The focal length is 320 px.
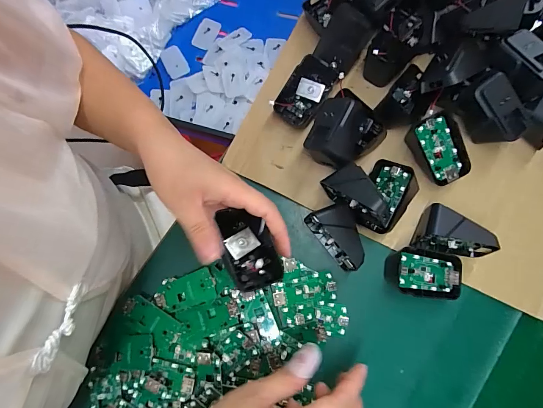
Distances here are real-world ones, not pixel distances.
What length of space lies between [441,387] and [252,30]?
2.266ft

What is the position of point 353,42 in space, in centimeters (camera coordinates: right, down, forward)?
(8.2, -16.2, 32.1)

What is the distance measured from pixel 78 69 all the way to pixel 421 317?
15.75 inches

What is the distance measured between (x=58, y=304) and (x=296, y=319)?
20.4 cm

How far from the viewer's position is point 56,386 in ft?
0.767

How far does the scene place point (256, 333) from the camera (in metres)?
0.309

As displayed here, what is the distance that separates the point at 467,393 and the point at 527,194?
0.212 meters

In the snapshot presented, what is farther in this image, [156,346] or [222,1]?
[222,1]

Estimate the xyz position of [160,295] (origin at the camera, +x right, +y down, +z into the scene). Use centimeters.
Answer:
(-11.5, 9.5, 33.2)

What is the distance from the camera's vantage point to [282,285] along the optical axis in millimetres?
322

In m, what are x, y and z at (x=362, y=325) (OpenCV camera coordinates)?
(0.093, 0.124, 0.327)

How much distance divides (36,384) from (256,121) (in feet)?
0.975

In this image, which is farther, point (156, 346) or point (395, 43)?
point (395, 43)

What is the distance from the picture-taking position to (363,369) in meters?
0.258

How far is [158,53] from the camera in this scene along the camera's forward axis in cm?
67.5

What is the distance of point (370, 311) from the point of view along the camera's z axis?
330 mm

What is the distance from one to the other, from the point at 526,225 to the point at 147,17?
76.7 centimetres

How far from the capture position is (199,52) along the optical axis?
0.684 meters

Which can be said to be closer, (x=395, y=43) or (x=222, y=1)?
(x=395, y=43)

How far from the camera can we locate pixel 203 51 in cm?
68.3

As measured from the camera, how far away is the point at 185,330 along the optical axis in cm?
31.9
